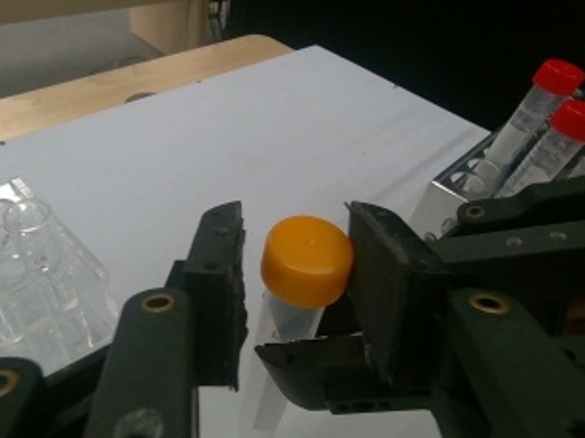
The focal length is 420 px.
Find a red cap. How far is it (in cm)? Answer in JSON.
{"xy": [558, 78], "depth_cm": 21.8}
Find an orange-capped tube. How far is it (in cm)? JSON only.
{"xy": [307, 246], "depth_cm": 9.5}
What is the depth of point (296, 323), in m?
0.103
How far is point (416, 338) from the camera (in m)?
0.076
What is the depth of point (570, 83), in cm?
21.7
